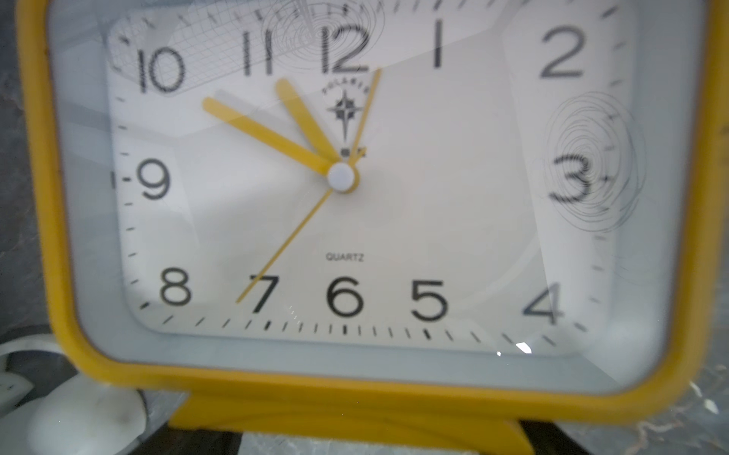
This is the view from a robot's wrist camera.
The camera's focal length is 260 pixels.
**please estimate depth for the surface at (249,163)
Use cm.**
It's 7.3 cm away.

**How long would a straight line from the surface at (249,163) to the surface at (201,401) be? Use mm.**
roughly 63 mm

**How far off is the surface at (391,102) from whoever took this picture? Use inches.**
Close to 3.0 in.

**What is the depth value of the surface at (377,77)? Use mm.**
Approximately 76 mm.

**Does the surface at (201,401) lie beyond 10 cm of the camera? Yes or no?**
no

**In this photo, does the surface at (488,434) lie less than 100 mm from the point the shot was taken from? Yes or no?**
yes

